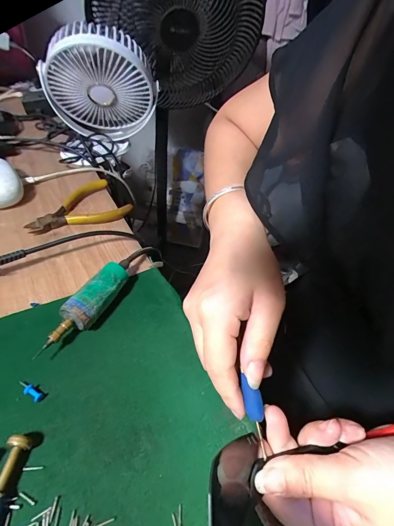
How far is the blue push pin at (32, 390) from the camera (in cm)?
23.2
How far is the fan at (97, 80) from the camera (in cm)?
49.3
